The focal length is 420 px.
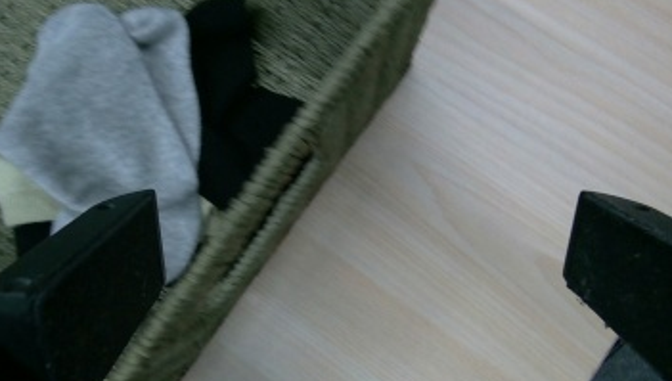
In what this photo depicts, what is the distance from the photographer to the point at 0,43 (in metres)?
0.26

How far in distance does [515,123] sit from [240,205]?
0.18 m

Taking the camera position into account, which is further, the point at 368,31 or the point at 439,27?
the point at 439,27

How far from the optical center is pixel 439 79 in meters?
0.25

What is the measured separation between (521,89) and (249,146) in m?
0.16

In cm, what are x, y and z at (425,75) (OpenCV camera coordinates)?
(5.4, -6.9, 24.8)

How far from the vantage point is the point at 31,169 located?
16.9 centimetres

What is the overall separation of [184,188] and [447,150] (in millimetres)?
147

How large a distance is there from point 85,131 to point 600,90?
27.7 centimetres

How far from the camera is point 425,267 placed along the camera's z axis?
0.786 feet

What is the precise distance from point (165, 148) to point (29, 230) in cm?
8.7

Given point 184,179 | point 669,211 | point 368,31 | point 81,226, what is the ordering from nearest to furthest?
point 81,226
point 368,31
point 184,179
point 669,211

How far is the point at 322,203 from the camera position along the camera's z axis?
0.24 m

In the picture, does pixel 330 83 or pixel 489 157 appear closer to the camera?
pixel 330 83

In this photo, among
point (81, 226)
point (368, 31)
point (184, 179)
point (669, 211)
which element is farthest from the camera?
point (669, 211)

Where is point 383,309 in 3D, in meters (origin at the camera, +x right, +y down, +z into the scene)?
(0.027, 0.067, 0.239)

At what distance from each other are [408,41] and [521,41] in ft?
0.33

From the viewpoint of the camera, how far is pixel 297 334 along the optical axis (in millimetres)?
241

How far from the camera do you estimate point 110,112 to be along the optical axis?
19.9 cm

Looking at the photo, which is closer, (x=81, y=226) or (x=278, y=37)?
(x=81, y=226)

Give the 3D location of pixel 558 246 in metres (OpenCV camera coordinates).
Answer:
(0.125, 0.031, 0.237)

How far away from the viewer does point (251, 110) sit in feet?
0.77

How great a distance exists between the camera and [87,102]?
0.629 ft
